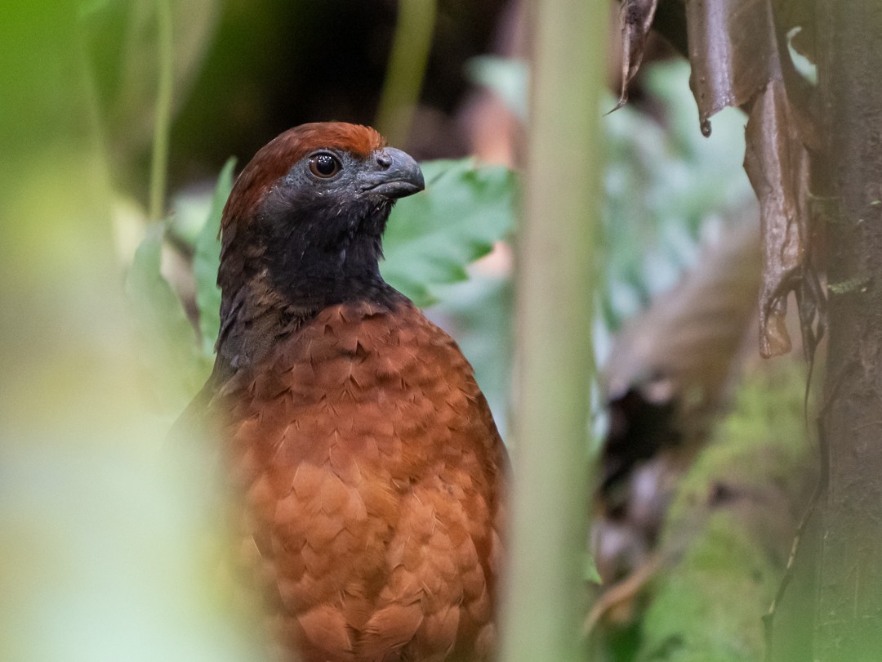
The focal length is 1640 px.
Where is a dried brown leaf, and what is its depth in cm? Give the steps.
Pixel: (779, 207)
Edges: (776, 80), (781, 353)
Span in the image = √((781 − 776)² + (353 − 80)²) = 273 px
Physical span ≈ 7.2 cm
Depth = focal length × physical span ÷ span in the image = 1640 × 7.2 ÷ 273 = 43.3 cm
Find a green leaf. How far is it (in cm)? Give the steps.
Pixel: (211, 262)
Edges: (204, 352), (230, 158)
Span in the image = √((230 − 204)² + (352 − 158)²) = 196 px
Physical span ≈ 6.9 cm
Depth = focal length × physical span ÷ span in the image = 1640 × 6.9 ÷ 196 = 57.7 cm
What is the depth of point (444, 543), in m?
0.480
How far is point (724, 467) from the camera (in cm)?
68.7
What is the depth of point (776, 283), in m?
0.429
